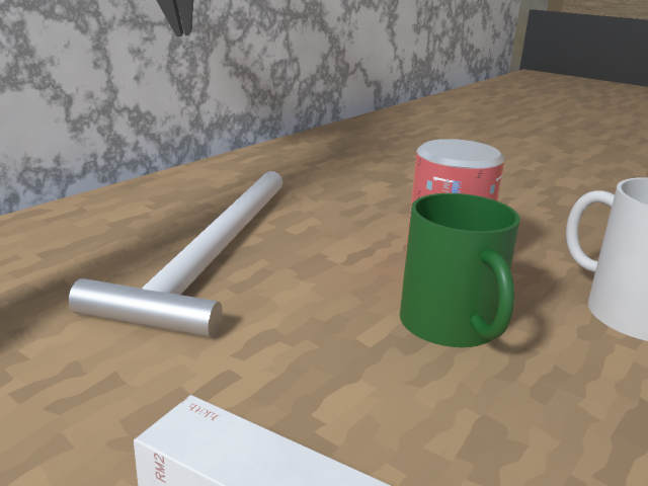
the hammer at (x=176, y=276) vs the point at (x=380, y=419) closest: the point at (x=380, y=419)
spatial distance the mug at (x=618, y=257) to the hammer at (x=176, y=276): 339 millimeters
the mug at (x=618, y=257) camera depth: 482 millimeters
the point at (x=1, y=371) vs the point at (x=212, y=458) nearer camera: the point at (x=212, y=458)
